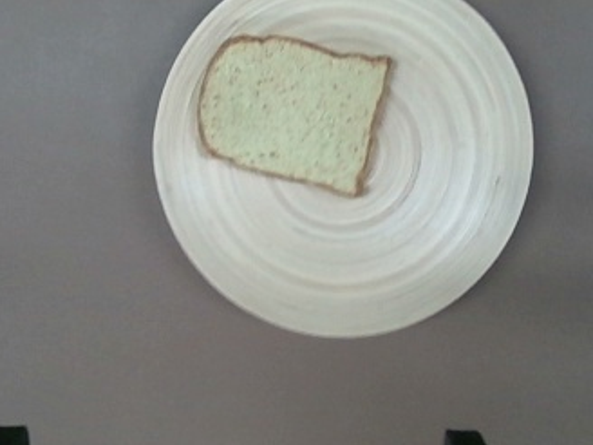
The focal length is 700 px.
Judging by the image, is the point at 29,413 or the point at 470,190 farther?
the point at 29,413

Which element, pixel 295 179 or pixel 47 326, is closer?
pixel 295 179

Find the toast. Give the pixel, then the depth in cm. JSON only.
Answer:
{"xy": [295, 111], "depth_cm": 56.4}

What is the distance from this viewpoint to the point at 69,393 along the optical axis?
0.66 meters

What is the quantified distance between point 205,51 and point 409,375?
331 mm

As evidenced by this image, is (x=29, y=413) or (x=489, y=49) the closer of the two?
(x=489, y=49)

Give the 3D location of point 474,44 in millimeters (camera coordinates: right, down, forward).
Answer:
(137, -138, 540)

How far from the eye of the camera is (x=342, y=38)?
56.2 cm

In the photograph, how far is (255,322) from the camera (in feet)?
2.08

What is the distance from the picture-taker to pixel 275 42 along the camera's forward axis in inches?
21.71

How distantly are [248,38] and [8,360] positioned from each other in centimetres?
37.7

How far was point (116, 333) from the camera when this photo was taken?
644mm

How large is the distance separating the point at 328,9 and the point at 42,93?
0.861 ft

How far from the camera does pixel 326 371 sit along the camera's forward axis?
634 millimetres

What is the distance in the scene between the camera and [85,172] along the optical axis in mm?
622

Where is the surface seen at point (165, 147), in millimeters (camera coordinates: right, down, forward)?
(-111, -63, 587)

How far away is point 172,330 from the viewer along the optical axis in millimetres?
639

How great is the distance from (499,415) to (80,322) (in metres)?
0.39
